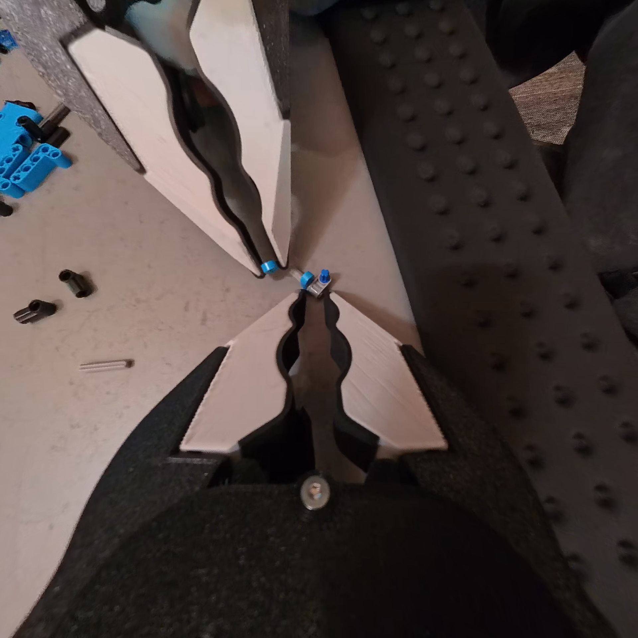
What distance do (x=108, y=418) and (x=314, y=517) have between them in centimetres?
14.1

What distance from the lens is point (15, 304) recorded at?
5.93 inches

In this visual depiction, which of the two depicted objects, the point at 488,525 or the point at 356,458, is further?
the point at 356,458

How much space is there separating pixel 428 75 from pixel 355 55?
5.0 cm

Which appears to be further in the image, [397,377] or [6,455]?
[6,455]

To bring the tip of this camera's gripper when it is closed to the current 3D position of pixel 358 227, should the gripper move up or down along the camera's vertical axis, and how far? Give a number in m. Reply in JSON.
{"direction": "up", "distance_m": 0.042}

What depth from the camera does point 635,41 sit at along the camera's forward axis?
0.510 ft

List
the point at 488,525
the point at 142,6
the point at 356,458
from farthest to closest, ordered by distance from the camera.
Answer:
1. the point at 142,6
2. the point at 356,458
3. the point at 488,525

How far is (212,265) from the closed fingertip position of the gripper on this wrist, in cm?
6.6

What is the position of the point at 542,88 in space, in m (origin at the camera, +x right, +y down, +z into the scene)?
(0.915, -0.944, 1.097)

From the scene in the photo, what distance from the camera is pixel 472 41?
177 millimetres

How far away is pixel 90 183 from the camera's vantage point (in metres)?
0.17

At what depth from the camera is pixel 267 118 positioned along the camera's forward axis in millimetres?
107

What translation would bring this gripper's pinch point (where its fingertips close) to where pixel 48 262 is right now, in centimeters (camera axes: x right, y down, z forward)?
(-15.9, -1.9, 0.4)

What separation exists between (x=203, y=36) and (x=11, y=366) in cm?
18.2

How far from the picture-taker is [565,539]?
11.2 centimetres

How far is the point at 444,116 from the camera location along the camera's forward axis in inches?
6.41

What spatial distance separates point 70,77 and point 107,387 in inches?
5.22

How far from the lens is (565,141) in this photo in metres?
0.20

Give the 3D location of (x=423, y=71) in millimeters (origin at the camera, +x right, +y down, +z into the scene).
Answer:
(67, -158, 171)

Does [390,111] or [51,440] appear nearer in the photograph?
[51,440]

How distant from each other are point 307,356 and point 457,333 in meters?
0.08

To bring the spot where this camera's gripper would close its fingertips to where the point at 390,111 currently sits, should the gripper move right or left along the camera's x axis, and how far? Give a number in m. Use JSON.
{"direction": "right", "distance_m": 0.044}

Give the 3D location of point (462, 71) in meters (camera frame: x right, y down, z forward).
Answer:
(0.092, -0.158, 0.171)

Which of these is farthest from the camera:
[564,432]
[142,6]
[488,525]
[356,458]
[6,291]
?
[6,291]

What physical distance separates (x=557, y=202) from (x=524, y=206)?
0.02 metres

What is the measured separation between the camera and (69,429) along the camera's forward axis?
0.14 meters
